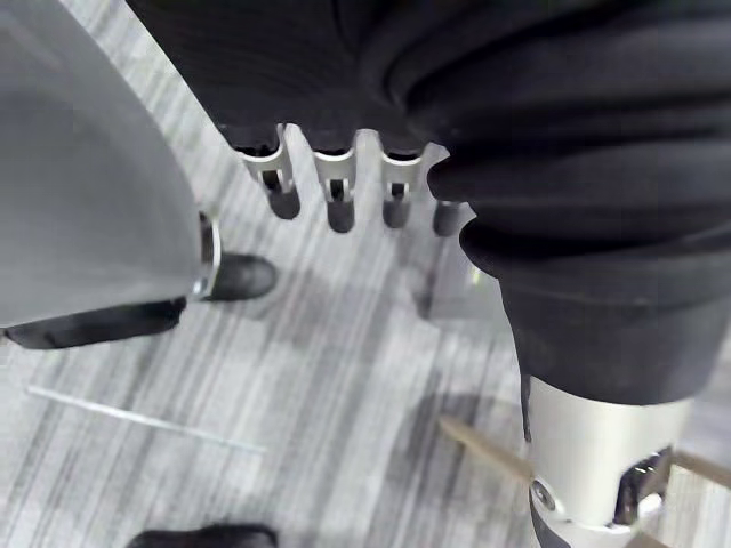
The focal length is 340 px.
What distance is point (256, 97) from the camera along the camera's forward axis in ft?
0.28

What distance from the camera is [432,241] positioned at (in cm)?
62.5

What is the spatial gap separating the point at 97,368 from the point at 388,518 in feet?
1.59

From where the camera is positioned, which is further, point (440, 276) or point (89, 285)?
point (440, 276)

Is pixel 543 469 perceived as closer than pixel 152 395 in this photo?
Yes

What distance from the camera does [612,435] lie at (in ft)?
0.21

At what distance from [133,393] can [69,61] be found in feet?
1.60

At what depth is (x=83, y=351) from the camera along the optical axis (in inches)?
18.44

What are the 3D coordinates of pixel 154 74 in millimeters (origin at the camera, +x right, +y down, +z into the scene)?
(-336, -321, 524)

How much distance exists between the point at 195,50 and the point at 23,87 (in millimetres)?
68

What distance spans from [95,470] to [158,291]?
46.7 centimetres

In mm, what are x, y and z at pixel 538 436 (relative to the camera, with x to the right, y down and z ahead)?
(37, 34, 78)

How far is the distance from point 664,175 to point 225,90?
0.09 metres

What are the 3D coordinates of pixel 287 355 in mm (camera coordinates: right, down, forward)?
(-138, 108, 535)

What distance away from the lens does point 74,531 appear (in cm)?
44.5

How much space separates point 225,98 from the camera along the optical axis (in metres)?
0.09

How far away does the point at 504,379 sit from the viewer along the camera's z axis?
0.64 meters

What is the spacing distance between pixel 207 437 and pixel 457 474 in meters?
0.41

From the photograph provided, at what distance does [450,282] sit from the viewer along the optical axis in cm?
54.4

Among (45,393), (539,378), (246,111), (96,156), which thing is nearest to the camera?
(539,378)

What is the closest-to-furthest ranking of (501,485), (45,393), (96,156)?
(96,156) → (45,393) → (501,485)

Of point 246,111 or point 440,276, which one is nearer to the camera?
point 246,111

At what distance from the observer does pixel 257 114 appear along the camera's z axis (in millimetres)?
94
